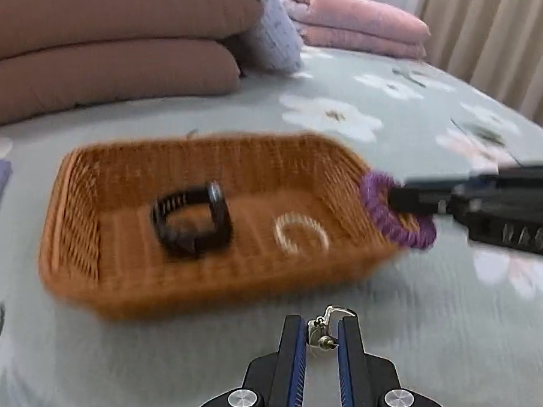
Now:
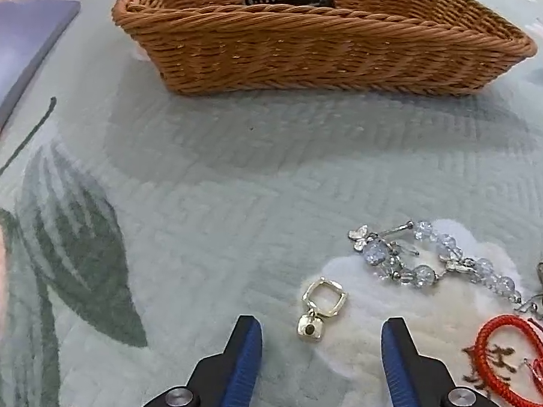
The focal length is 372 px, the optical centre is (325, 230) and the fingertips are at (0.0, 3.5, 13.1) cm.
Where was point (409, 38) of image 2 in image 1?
[294, 277]
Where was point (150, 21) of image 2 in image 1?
[70, 293]
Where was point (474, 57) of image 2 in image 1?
[359, 264]
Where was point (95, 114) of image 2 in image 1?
[41, 336]
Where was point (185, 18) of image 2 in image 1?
[101, 291]
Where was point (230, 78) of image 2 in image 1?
[147, 312]
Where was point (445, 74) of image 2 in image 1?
[336, 276]
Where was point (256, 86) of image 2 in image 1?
[170, 312]
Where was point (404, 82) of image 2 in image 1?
[299, 288]
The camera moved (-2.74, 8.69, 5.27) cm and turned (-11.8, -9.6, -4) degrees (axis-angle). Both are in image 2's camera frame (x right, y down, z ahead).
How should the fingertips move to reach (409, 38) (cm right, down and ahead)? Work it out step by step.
Match in image 1: (294, 277)
Lens distortion: too large to triangulate
Depth: about 18.2 cm
Right of the camera: about 4.7 cm
Down from the camera: about -10.6 cm
Offset = (right, down, depth) - fingertips = (4.7, -10.6, 18.2) - (0.0, 3.5, 13.1) = (4.7, -14.1, 5.1) cm
Would the fingertips close on that exact spot? no
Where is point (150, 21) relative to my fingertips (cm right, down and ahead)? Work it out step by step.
Match in image 1: (70, 293)
Lens distortion: too large to triangulate
Depth: about 13.9 cm
Right of the camera: about -8.1 cm
Down from the camera: about -9.7 cm
Offset = (right, down, depth) - fingertips = (-8.1, -9.7, 13.9) - (0.0, 3.5, 13.1) = (-8.1, -13.2, 0.8) cm
Would the fingertips close on that exact spot? no
